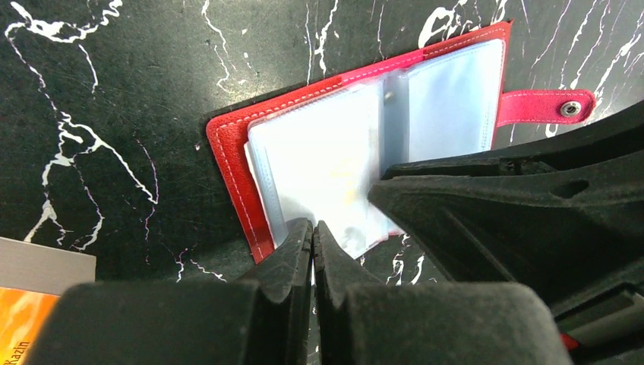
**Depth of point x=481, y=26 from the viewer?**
6.4 inches

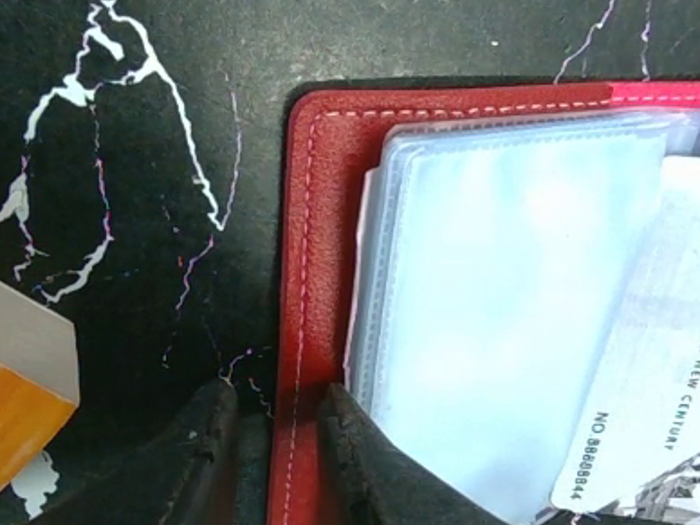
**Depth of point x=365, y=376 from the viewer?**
5.7 inches

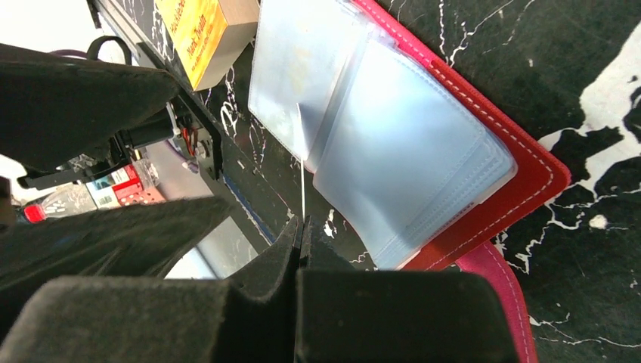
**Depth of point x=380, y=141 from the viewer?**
5.4 inches

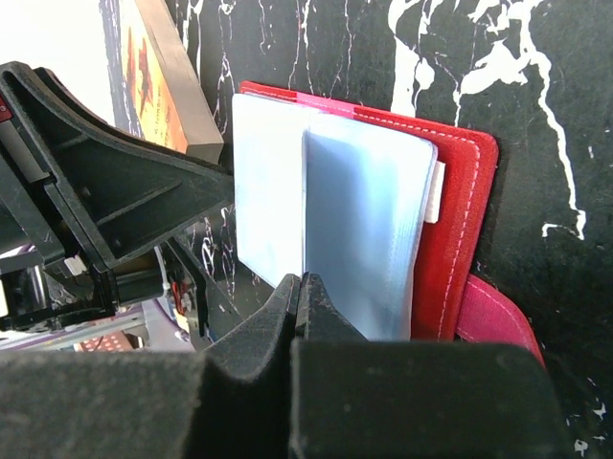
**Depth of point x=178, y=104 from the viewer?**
10.8 inches

